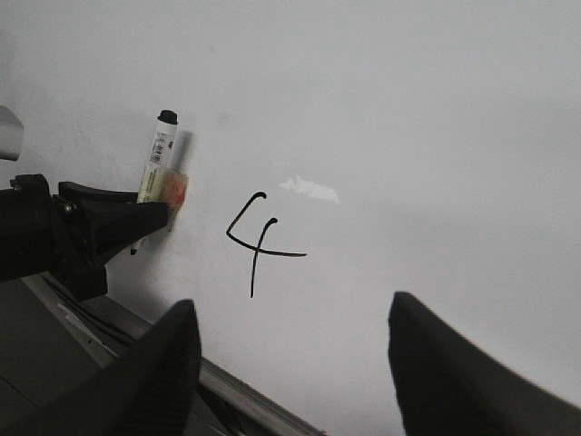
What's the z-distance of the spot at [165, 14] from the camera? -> About 0.391 m.
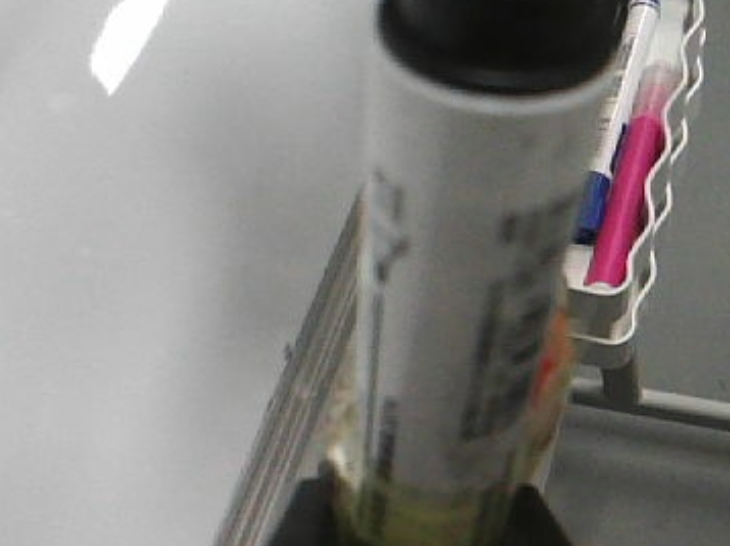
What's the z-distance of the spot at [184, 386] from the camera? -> About 0.217 m.
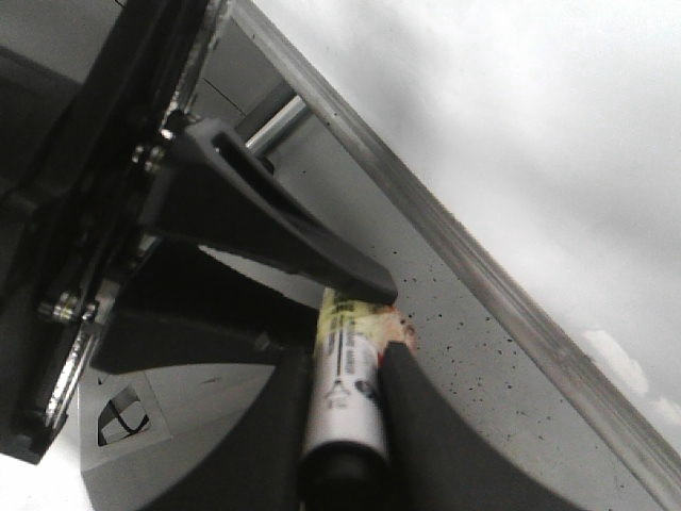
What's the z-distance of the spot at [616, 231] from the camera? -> About 0.161 m.
